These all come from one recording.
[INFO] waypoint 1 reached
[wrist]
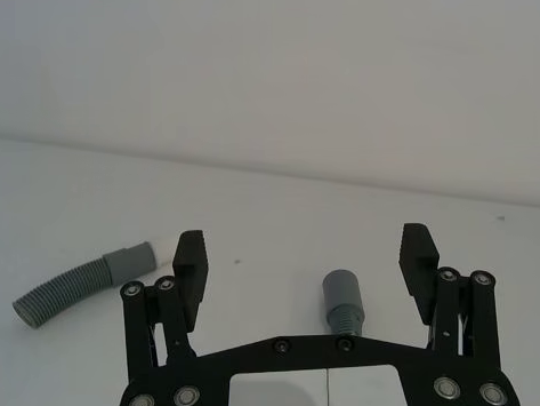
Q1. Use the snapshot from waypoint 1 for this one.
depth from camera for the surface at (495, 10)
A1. Around 35 cm

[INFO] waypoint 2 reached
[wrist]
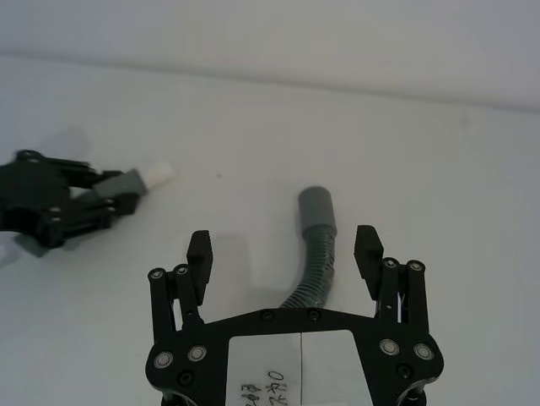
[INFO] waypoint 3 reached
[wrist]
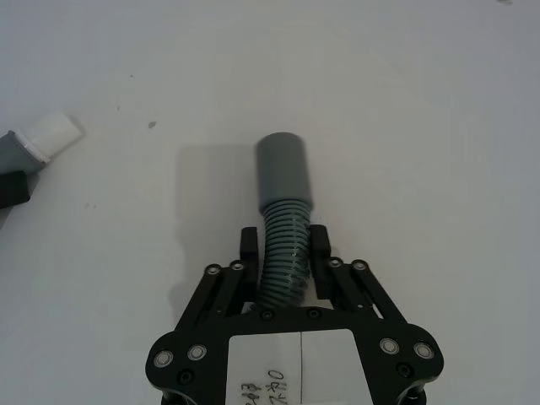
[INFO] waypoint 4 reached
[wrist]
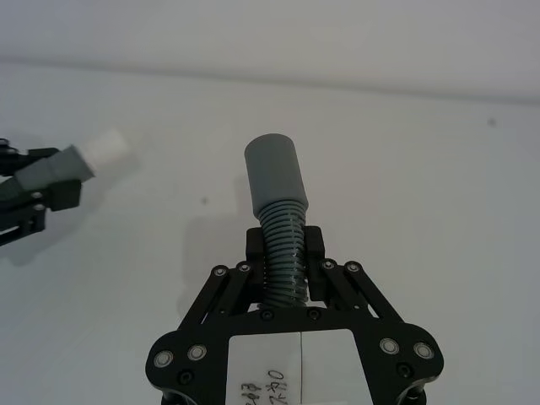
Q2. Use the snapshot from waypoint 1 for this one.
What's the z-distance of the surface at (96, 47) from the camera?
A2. Around 45 cm

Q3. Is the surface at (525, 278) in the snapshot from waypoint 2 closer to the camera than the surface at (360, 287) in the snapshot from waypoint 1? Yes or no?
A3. Yes

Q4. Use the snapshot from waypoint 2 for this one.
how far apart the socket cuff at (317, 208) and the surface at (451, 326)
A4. Around 13 cm

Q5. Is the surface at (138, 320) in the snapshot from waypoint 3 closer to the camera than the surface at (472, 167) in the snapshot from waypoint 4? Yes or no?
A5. Yes

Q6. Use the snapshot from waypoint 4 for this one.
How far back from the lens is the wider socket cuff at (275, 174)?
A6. Around 17 cm

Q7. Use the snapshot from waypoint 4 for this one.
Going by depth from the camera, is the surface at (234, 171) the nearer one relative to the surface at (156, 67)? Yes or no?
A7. Yes

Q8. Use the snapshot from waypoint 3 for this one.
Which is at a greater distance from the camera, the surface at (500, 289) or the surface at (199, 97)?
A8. The surface at (199, 97)

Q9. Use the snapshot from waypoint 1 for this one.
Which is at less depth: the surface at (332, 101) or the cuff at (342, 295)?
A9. The cuff at (342, 295)

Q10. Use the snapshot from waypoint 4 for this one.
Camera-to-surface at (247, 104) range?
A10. Around 26 cm

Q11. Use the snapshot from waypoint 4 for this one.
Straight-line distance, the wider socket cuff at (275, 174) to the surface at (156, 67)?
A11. Around 19 cm

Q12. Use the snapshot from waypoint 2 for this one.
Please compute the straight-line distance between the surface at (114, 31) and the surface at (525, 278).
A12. Around 46 cm

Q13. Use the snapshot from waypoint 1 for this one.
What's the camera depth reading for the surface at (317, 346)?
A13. Around 12 cm

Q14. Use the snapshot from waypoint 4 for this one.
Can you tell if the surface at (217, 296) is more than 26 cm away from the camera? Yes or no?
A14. No

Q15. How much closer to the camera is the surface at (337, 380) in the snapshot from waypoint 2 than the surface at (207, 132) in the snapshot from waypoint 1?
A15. 39 cm

